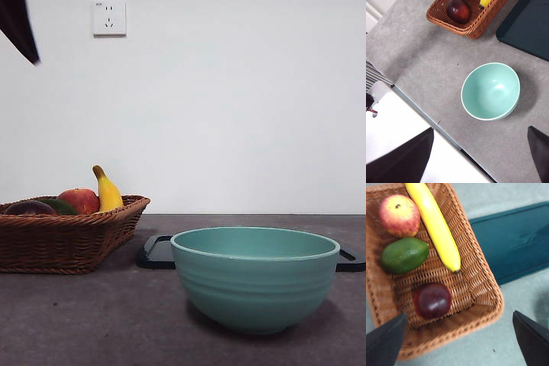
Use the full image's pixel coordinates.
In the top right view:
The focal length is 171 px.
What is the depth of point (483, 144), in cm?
34.9
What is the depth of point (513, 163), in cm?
31.4
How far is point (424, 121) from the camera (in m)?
0.43
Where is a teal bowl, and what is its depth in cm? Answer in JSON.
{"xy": [489, 91], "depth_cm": 37.6}
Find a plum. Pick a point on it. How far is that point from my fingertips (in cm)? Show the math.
Where the fingertips would meet: at (482, 132), depth ≈ 12.3 cm
Plum: at (458, 10), depth ≈ 45.8 cm
Ahead = object depth - fingertip depth = 45.8 - 12.3 = 33.5 cm
Right of the fingertips ≈ -6.1 cm
Down from the fingertips ≈ -24.4 cm
Distance = √(ahead² + right² + down²) = √(33.5² + (-6.1)² + (-24.4)²) = 41.9 cm
